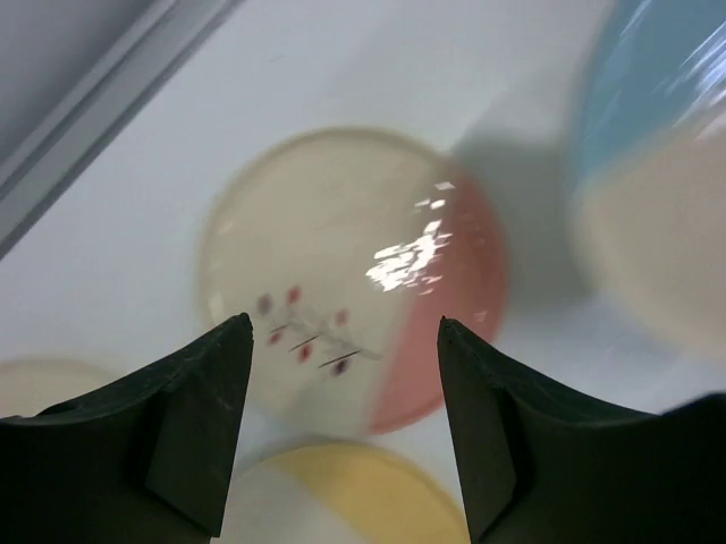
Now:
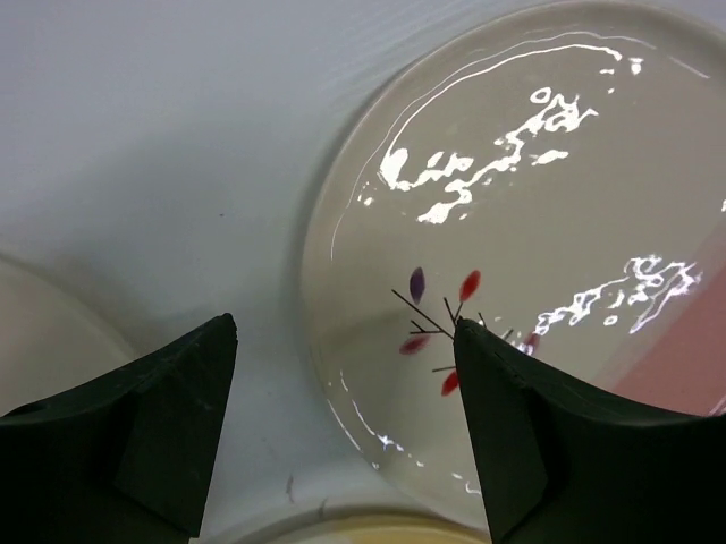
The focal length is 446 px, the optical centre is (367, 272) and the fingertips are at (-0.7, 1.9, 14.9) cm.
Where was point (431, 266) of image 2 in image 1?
[271, 291]
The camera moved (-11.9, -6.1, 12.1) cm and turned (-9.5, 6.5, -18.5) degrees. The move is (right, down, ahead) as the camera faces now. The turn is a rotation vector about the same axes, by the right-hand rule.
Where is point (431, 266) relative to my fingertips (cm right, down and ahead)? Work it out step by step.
Match in image 1: (271, 291)
Lens distortion: small
Corrected for the turn = (271, 291) rotated by (9.5, -6.5, 18.5) degrees = (227, 176)
Disparity in x = 227 - 431 = -204 px
Pixels from centre = 227 - 367 = -140 px
Depth = (focal length * move right - pixels from centre * move ahead) / disparity = (446 * (-11.9) - (-140) * 12.1) / (-204) = (-5307.4 - (-1694)) / (-204) = -3613.4 / (-204) = 17.7 cm
Right of the camera = (x - centre x) * depth / focal length = (431 - 367) * 17.7 / 446 = 2.5 cm
Down from the camera = (y - centre y) * depth / focal length = (266 - 272) * 17.7 / 446 = -0.2 cm
Offset = (right, down, depth) - fingertips = (2.5, -0.2, 17.7) - (-0.7, 1.9, 14.9) = (3.2, -2.1, 2.8) cm
Would closing now pinch that exact spot? no
